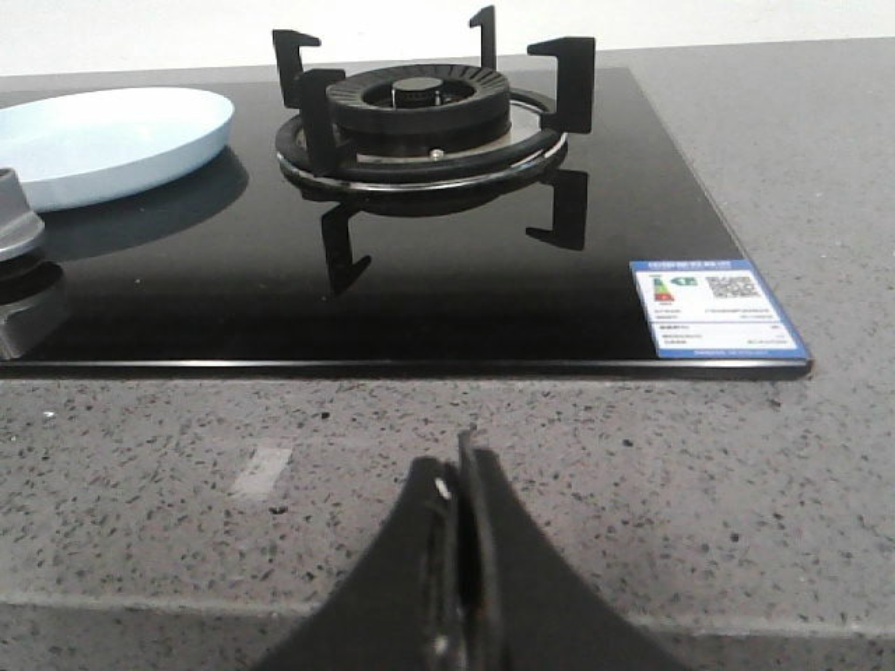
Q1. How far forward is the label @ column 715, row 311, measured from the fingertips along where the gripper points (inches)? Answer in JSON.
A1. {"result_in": 5.2}

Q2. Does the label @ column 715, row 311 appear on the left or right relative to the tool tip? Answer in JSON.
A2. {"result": "right"}

